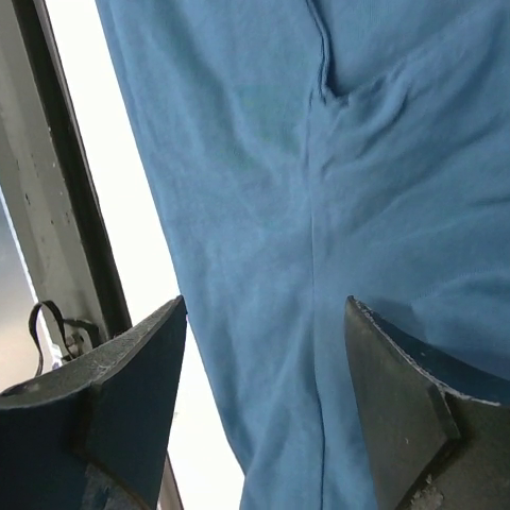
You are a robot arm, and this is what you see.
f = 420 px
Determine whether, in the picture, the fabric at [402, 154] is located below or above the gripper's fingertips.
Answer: Above
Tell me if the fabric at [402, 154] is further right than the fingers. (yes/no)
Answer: Yes
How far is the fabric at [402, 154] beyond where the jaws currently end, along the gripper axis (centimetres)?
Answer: 2.5
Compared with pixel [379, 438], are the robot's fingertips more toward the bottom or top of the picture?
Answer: Top
